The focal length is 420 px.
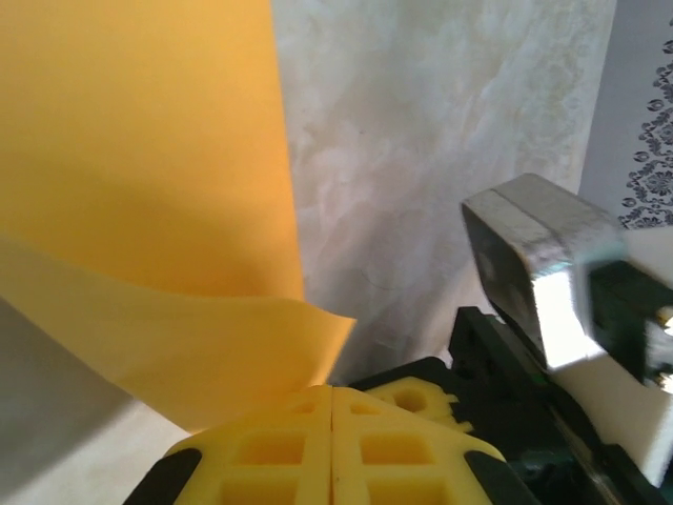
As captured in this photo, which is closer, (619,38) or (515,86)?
(515,86)

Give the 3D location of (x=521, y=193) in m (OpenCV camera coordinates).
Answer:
(0.050, -0.016, 0.108)

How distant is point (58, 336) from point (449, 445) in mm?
69

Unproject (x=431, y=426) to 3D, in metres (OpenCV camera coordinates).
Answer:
(0.018, 0.029, 0.071)

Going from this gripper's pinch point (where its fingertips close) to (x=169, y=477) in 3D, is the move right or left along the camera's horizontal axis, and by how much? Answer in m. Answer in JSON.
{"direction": "left", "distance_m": 0.023}

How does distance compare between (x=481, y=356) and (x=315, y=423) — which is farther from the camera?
(x=481, y=356)

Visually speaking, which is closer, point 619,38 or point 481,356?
point 481,356

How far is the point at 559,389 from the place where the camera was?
0.126 meters

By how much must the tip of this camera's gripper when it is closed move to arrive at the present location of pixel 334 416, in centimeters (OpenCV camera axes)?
(0.0, -0.5, -1.9)

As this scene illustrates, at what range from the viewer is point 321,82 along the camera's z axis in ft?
0.366

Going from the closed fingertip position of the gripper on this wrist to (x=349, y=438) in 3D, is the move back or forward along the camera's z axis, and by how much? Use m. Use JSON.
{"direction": "back", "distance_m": 0.026}

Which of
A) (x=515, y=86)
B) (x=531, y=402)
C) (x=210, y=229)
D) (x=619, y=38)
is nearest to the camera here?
(x=210, y=229)

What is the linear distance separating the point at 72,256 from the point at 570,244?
0.098 meters

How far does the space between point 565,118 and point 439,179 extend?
221 millimetres

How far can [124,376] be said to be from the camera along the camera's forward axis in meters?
0.080

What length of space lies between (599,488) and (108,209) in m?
0.132

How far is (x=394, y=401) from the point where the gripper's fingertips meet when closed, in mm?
41

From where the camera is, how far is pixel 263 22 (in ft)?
0.305

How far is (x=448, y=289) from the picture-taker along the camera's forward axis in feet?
0.734

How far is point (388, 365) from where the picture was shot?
189 millimetres

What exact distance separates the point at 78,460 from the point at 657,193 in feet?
2.077

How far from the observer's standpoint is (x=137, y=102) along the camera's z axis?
7.6 cm

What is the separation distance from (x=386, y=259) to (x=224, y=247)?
79 millimetres

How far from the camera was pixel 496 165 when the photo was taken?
23.5 cm

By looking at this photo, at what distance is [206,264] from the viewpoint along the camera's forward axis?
97mm

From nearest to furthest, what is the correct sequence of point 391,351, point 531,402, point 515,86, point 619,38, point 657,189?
point 531,402
point 391,351
point 515,86
point 619,38
point 657,189

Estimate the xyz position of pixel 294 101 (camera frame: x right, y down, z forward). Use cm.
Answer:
(-0.9, -4.0, 10.6)
